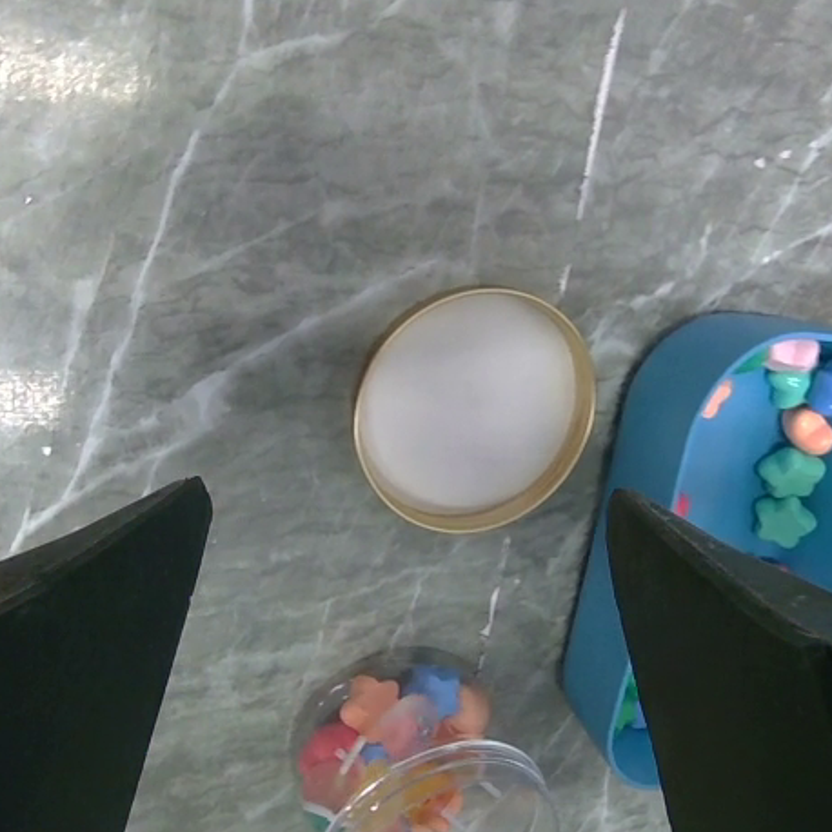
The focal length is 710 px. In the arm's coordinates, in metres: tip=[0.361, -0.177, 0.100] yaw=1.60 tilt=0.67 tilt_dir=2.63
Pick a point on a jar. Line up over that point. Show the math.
Jar: at (395, 760)
Spot straight below the gripper: (314, 392)
Gap right in the picture ≈ 0.013 m
Gap up in the picture ≈ -0.117 m
Picture right, in the arm's axes = (cos(yaw), sin(yaw)) = (cos(1.60), sin(1.60)) = (-0.029, 1.000)
Picture up, in the arm's axes = (-sin(yaw), cos(yaw)) = (-1.000, -0.029)
Move = gap right × picture right + gap up × picture up = 0.013 × (-0.029, 1.000) + (-0.117) × (-1.000, -0.029) = (0.117, 0.016) m
Goal = tip + move = (0.361, -0.177) + (0.117, 0.016) = (0.478, -0.161) m
Length of the move = √(0.117² + 0.016²) = 0.118 m
Lined up before moving (within 0.02 m)? 0.118 ≥ 0.02, so no
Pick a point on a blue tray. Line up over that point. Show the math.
Blue tray: at (674, 455)
Spot straight below the gripper: (314, 392)
Gap right in the picture ≈ 0.108 m
Gap up in the picture ≈ -0.021 m
Picture right, in the arm's axes = (cos(yaw), sin(yaw)) = (cos(1.60), sin(1.60)) = (-0.029, 1.000)
Picture up, in the arm's axes = (-sin(yaw), cos(yaw)) = (-1.000, -0.029)
Move = gap right × picture right + gap up × picture up = 0.108 × (-0.029, 1.000) + (-0.021) × (-1.000, -0.029) = (0.018, 0.109) m
Goal = tip + move = (0.361, -0.177) + (0.018, 0.109) = (0.379, -0.068) m
Length of the move = √(0.018² + 0.109²) = 0.110 m
Lined up before moving (within 0.02 m)? 0.110 ≥ 0.02, so no
